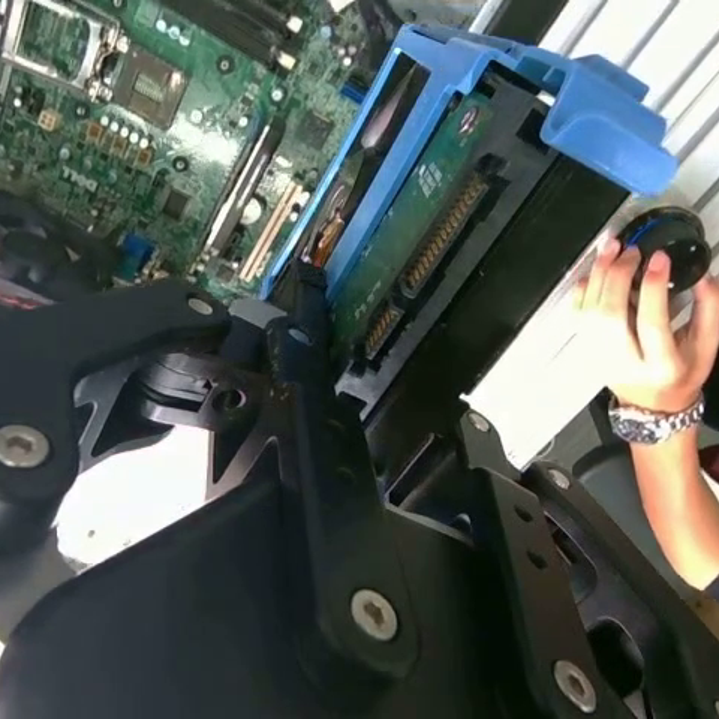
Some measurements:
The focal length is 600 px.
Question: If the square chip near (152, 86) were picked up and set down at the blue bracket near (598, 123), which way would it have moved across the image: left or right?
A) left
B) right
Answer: B

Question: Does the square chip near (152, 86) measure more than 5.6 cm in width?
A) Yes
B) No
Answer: B

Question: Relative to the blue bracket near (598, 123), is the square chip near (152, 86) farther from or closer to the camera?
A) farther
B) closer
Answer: A

